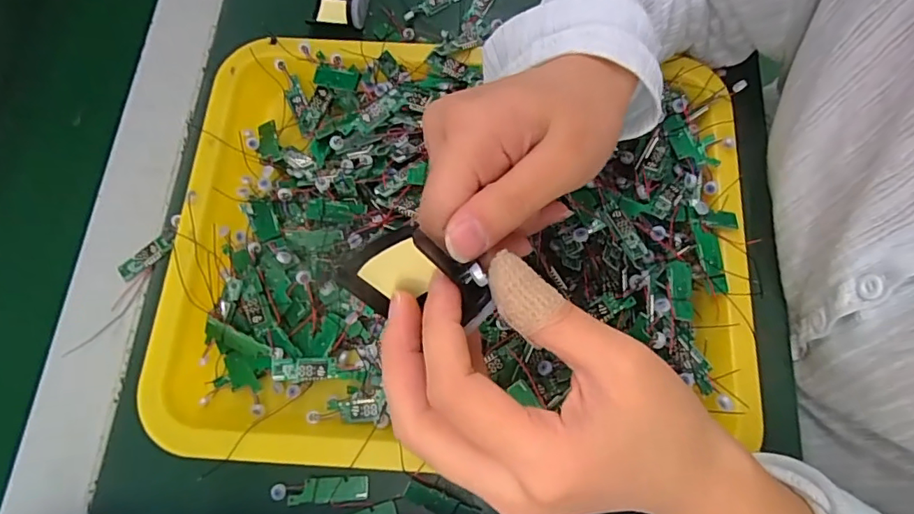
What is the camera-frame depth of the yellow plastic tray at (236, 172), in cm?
30.3
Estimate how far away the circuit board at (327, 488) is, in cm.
28.5
